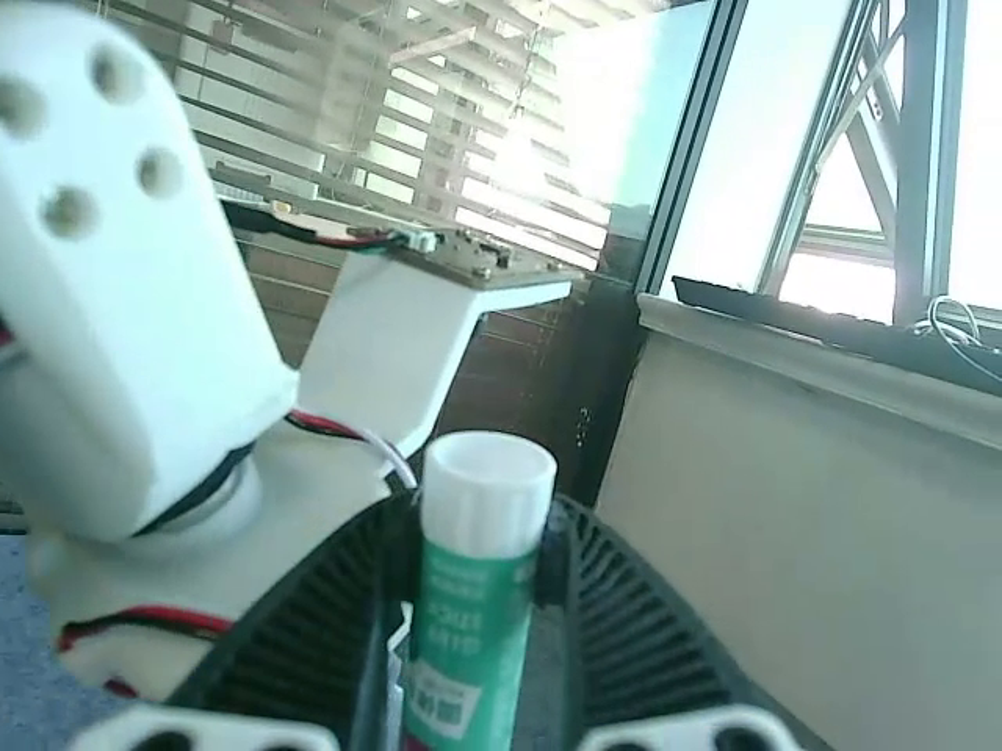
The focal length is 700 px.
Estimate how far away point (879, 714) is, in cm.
46.1
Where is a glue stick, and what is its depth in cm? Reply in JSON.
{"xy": [475, 603], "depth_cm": 11.2}
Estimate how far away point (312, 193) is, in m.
0.579
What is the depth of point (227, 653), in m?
0.084
